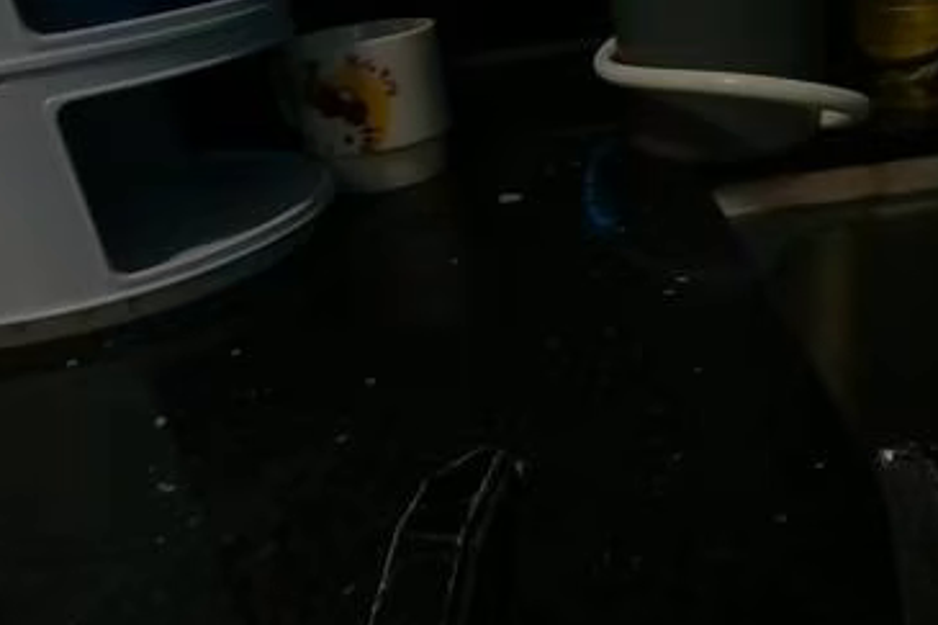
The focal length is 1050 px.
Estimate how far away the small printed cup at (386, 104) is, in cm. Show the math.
Actual size ≈ 7.6 cm
Edges: (297, 119), (444, 95)
Apparent size = √((444 − 297)² + (119 − 95)²) = 149 px
Distance from the camera = focal length × actual size / apparent size = 1050 × 7.6 / 149 = 53.6 cm
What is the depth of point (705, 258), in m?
0.418
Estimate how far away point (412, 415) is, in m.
0.326
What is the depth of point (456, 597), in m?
0.079
